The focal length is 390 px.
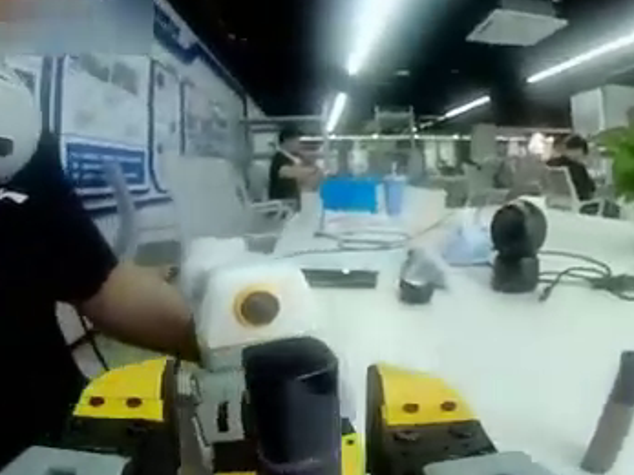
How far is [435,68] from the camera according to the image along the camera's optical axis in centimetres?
498.1

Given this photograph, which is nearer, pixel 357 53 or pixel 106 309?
pixel 106 309

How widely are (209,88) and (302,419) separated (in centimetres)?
433.3

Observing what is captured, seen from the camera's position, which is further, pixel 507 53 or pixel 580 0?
pixel 507 53

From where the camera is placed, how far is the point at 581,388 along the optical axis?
0.264 m

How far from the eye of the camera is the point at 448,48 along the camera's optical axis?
4277 millimetres

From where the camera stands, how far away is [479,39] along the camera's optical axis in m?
3.599

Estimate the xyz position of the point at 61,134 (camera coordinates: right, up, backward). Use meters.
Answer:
(-1.264, 0.475, -1.557)

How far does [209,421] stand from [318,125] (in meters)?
5.441

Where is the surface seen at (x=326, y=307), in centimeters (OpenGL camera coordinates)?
(1.3, -9.7, -52.6)

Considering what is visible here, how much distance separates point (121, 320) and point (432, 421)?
0.387 m

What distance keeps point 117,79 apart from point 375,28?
294.5 centimetres

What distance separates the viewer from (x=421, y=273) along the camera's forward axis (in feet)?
1.904

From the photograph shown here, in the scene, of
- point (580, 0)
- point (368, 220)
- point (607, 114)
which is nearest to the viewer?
point (368, 220)

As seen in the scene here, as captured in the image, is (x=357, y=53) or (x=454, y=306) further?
(x=357, y=53)

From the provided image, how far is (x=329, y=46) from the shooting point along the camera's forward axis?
437.1 centimetres

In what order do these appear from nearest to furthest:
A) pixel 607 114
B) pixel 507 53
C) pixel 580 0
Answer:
1. pixel 580 0
2. pixel 607 114
3. pixel 507 53

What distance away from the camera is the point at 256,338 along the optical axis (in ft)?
0.694

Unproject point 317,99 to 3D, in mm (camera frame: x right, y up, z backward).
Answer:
(17, 1987, -5343)

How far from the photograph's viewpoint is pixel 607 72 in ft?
11.473

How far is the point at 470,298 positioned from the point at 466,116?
16.905ft

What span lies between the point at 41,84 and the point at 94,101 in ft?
1.555

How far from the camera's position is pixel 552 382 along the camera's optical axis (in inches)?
11.21
